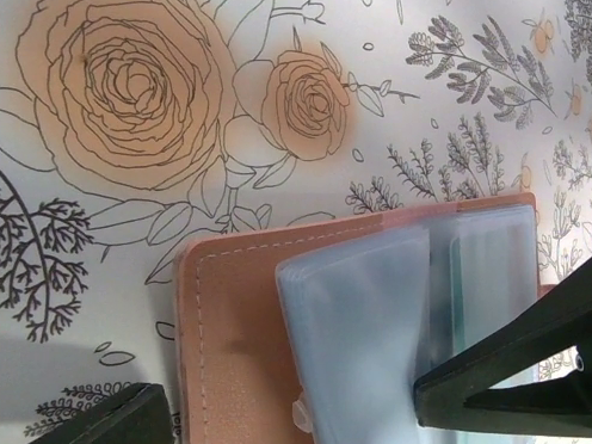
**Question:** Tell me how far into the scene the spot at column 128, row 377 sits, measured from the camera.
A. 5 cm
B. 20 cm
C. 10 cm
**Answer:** C

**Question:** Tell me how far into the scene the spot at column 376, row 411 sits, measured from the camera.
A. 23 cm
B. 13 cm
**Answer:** B

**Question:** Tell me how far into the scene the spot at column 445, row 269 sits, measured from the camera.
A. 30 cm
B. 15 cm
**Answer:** B

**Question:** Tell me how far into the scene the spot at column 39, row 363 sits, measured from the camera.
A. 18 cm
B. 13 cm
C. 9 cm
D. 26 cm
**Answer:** C

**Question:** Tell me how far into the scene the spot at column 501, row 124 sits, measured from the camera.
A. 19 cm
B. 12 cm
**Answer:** A

